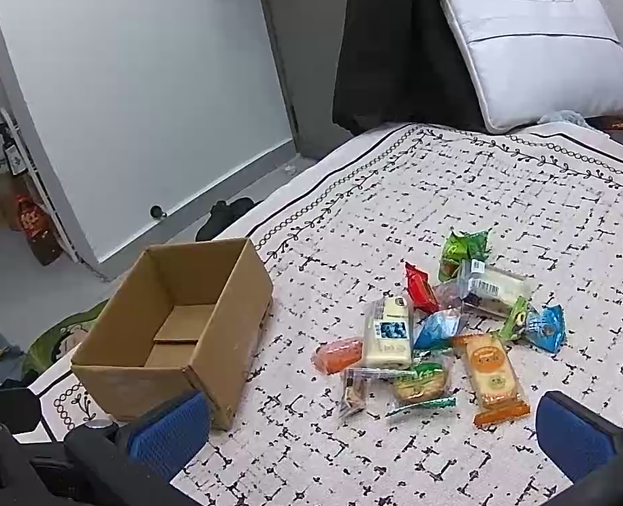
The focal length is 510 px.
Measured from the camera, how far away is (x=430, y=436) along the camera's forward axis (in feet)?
1.337

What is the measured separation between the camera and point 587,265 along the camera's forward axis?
0.515m

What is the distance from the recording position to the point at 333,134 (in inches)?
73.52

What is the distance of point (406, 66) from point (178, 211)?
1.108m

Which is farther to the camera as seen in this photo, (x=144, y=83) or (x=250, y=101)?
(x=250, y=101)

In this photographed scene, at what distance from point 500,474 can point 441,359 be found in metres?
0.133

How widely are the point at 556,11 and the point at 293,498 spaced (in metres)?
0.933

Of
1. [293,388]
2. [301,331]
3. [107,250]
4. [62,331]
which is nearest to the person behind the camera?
[293,388]

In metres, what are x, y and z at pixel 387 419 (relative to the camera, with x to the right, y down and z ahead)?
(0.067, 0.151, 0.437)

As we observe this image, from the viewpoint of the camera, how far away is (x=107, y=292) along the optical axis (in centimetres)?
156.7

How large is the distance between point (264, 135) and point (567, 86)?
1324 mm

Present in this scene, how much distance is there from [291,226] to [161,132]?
107.6 centimetres

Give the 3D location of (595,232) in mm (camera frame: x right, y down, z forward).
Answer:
(349, -29, 558)

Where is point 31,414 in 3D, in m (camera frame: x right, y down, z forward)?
(-0.120, 0.066, 0.183)

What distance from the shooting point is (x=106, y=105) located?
146.8 cm

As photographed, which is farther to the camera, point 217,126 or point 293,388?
point 217,126

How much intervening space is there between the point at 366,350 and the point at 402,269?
17.6 centimetres

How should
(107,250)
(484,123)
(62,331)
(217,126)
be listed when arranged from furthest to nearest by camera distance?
(217,126) → (107,250) → (62,331) → (484,123)

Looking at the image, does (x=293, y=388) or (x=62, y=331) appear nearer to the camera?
(x=293, y=388)

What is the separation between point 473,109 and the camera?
82.0 cm

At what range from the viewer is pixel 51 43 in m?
1.274

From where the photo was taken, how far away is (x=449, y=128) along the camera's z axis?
0.851 m

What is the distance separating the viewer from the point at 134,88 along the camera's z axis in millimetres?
1512
